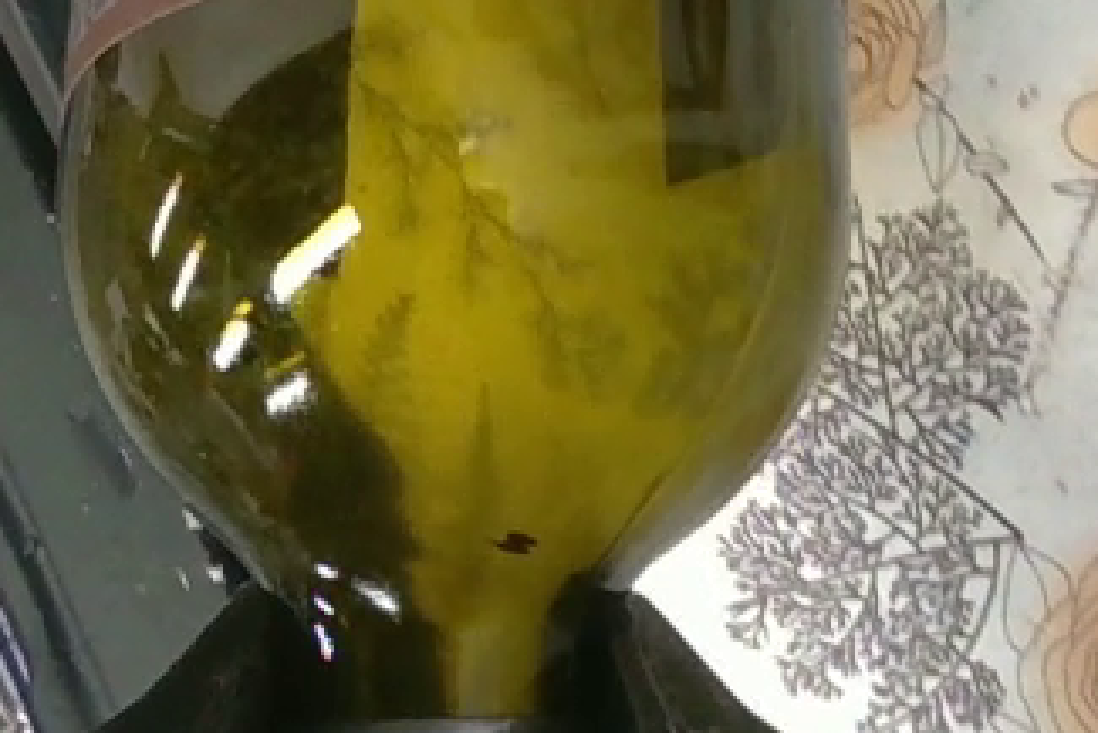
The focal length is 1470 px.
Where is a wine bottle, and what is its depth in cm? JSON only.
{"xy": [454, 136], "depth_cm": 11.1}
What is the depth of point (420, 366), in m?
0.111
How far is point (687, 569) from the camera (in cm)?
24.1
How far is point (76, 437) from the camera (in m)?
0.309
